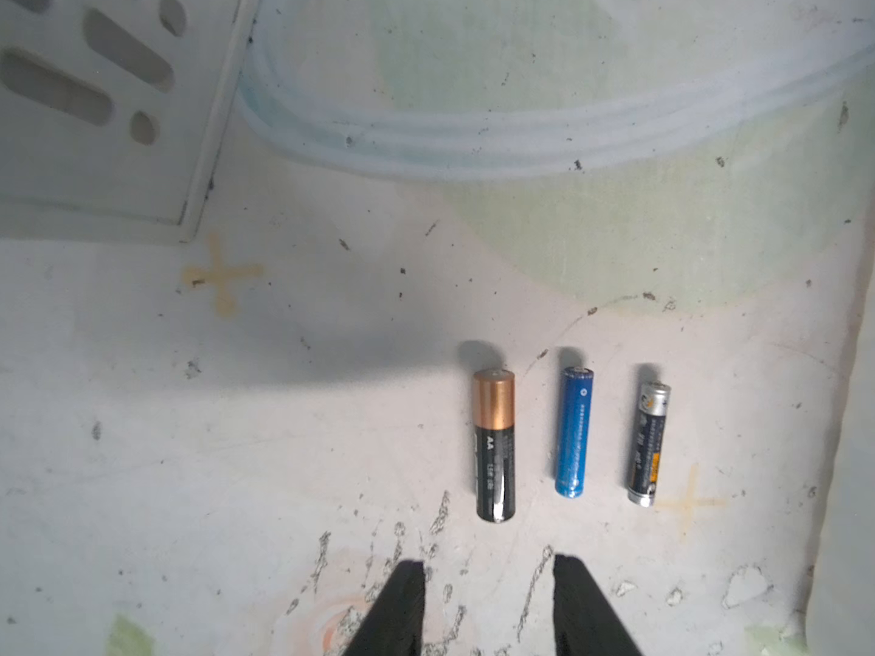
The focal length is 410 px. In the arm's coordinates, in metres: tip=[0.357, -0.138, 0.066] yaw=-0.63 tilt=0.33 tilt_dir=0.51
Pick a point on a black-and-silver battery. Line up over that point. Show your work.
Black-and-silver battery: at (653, 391)
Going straight down, the gripper lands at: (471, 460)
Error right in the image ≈ 0.064 m
Error up in the image ≈ 0.021 m
Image right, in the arm's axes = (cos(yaw), sin(yaw)) = (cos(-0.63), sin(-0.63)) = (0.808, -0.589)
Image up, in the arm's axes = (-sin(yaw), cos(yaw)) = (0.589, 0.808)
Move = error right · image right + error up · image up = 0.064 · (0.808, -0.589) + 0.021 · (0.589, 0.808) = (0.064, -0.021) m
Target = tip + move = (0.357, -0.138) + (0.064, -0.021) = (0.421, -0.159) m
Length of the move = √(0.064² + (-0.021)²) = 0.067 m
Already lined up (within 0.02 m)? 0.067 ≥ 0.02, so no
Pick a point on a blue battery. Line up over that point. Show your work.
Blue battery: at (576, 376)
Going straight down, the gripper lands at: (471, 460)
Error right in the image ≈ 0.036 m
Error up in the image ≈ 0.027 m
Image right, in the arm's axes = (cos(yaw), sin(yaw)) = (cos(-0.63), sin(-0.63)) = (0.808, -0.589)
Image up, in the arm's axes = (-sin(yaw), cos(yaw)) = (0.589, 0.808)
Move = error right · image right + error up · image up = 0.036 · (0.808, -0.589) + 0.027 · (0.589, 0.808) = (0.045, 0.001) m
Target = tip + move = (0.357, -0.138) + (0.045, 0.001) = (0.402, -0.137) m
Length of the move = √(0.045² + 0.001²) = 0.045 m
Already lined up (within 0.02 m)? 0.045 ≥ 0.02, so no
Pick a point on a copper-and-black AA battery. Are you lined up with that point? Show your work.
Copper-and-black AA battery: at (491, 381)
Going straight down, the gripper lands at: (471, 460)
Error right in the image ≈ 0.006 m
Error up in the image ≈ 0.028 m
Image right, in the arm's axes = (cos(yaw), sin(yaw)) = (cos(-0.63), sin(-0.63)) = (0.808, -0.589)
Image up, in the arm's axes = (-sin(yaw), cos(yaw)) = (0.589, 0.808)
Move = error right · image right + error up · image up = 0.006 · (0.808, -0.589) + 0.028 · (0.589, 0.808) = (0.021, 0.019) m
Target = tip + move = (0.357, -0.138) + (0.021, 0.019) = (0.378, -0.119) m
Length of the move = √(0.021² + 0.019²) = 0.028 m
Lined up (within 0.02 m)? 0.028 ≥ 0.02, so no
